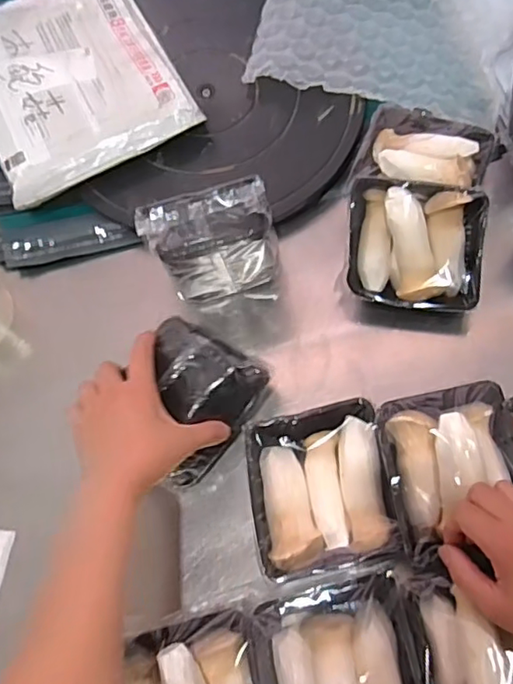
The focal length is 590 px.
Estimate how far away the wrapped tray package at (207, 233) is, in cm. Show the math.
Endpoints: (138, 236), (269, 204)
Real size ≈ 14.0 cm
Apparent size = √((269 - 138)² + (236 - 204)²) = 135 px
Distance = focal length · real size / apparent size = 590 · 14.0 / 135 = 61.2 cm
